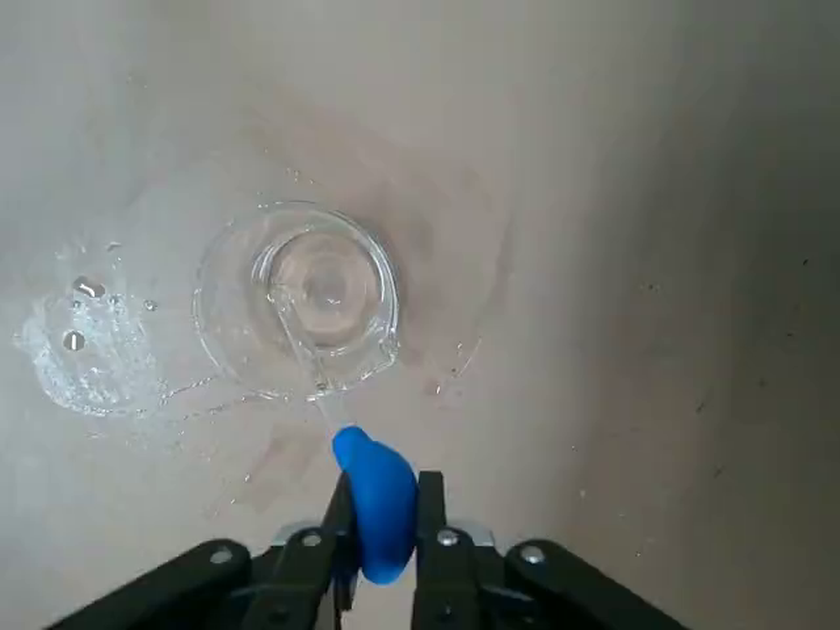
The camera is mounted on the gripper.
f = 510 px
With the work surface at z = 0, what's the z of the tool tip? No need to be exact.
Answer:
205 mm
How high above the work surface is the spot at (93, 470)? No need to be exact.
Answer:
0 mm
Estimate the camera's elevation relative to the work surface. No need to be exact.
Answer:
353 mm
